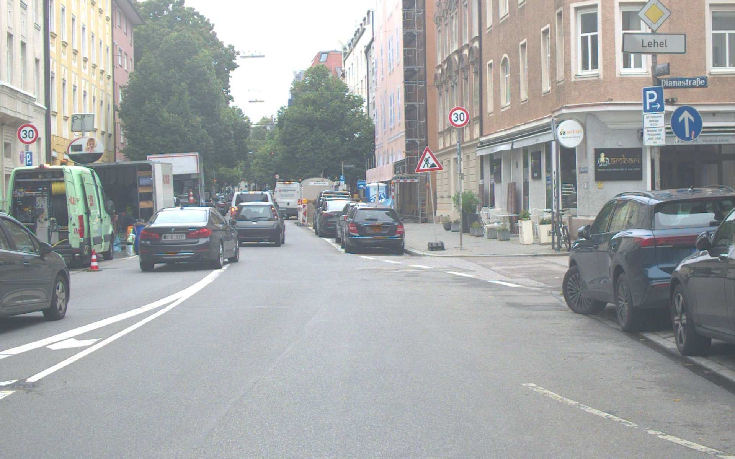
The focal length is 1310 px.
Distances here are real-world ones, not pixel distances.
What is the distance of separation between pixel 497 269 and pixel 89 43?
48.0 meters

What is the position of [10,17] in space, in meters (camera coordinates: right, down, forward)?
(-13.07, -7.59, 48.29)

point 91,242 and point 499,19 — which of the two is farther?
point 499,19

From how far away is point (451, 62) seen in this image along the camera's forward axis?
2705 inches

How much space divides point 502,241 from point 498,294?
62.8ft

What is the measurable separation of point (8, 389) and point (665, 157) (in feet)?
95.4

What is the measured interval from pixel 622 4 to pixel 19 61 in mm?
23803

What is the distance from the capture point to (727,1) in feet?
122

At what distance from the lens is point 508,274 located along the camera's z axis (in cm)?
2700

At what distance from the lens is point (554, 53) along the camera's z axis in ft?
141

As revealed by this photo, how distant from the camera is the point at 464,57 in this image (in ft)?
203

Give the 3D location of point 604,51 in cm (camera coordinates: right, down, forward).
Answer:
(681, -488, 3724)

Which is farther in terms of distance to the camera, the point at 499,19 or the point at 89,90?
the point at 89,90

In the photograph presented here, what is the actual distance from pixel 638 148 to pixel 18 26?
81.2 feet

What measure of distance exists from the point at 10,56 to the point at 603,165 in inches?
913

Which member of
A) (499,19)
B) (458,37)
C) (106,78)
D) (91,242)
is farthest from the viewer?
(106,78)

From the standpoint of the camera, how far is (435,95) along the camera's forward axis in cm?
7575

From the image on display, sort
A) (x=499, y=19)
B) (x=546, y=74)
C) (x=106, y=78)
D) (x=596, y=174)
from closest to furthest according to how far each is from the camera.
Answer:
(x=596, y=174) < (x=546, y=74) < (x=499, y=19) < (x=106, y=78)

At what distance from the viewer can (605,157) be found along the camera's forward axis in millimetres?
37116

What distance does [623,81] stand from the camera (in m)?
36.6

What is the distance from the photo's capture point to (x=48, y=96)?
60225mm

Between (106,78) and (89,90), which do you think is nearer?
(89,90)

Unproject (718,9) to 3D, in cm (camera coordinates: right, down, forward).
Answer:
(1000, -605, 3712)
